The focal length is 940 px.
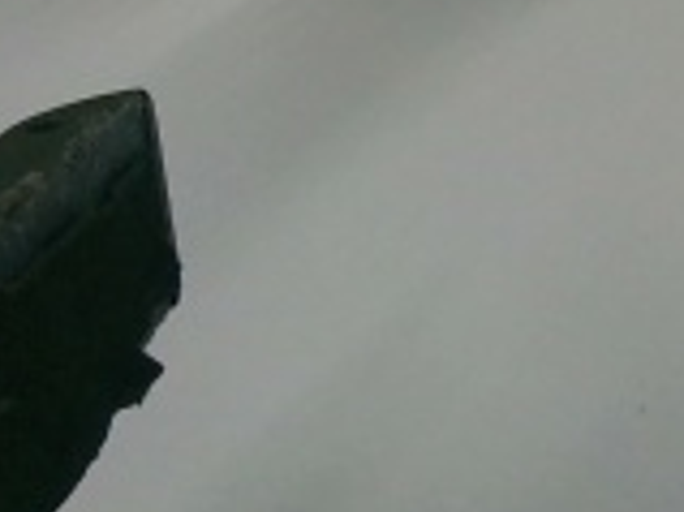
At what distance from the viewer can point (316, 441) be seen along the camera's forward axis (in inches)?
6.76

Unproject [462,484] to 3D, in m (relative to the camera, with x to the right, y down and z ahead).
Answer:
(0.020, 0.037, 0.156)

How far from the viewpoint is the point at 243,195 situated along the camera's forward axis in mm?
226

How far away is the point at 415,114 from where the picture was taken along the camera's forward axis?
0.23 meters

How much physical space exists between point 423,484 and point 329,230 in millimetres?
68

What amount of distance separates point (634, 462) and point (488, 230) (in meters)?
0.06

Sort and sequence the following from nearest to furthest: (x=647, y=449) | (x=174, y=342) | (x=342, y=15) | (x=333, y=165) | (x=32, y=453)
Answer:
(x=32, y=453), (x=647, y=449), (x=174, y=342), (x=333, y=165), (x=342, y=15)

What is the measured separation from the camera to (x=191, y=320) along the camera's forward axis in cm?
20.3

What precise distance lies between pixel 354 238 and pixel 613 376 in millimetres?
67

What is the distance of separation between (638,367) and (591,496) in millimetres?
26

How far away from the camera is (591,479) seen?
5.87 inches

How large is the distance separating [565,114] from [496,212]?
3.4 centimetres

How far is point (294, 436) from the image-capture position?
17.4cm

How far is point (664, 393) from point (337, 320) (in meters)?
0.07

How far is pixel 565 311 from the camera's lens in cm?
17.3

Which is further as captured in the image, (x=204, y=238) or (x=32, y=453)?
(x=204, y=238)

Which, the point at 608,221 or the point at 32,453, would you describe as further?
the point at 608,221

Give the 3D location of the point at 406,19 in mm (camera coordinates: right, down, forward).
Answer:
(18, -66, 259)

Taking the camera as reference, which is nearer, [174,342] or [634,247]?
[634,247]

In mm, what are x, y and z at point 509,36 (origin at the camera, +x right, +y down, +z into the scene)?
(44, -58, 239)

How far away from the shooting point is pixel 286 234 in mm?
212

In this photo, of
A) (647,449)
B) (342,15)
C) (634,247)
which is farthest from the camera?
(342,15)

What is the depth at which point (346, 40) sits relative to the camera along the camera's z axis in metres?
0.26
